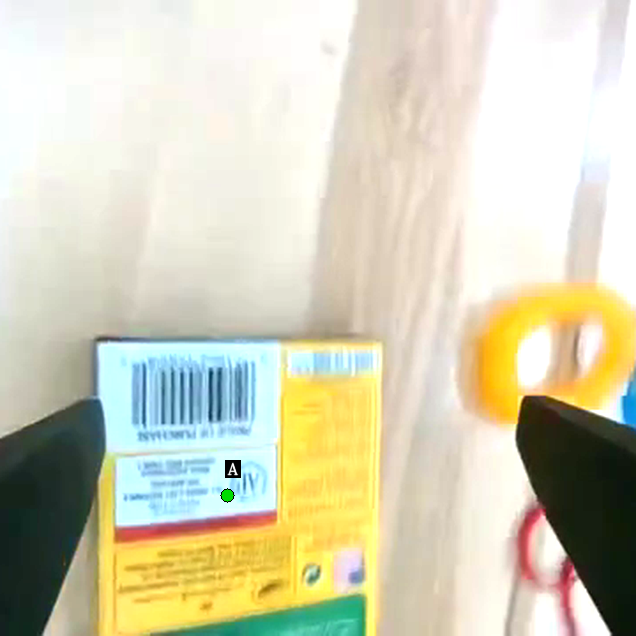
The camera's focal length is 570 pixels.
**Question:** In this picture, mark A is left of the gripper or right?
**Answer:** Left.

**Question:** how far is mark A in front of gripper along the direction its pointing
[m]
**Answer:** 0.013 meters.

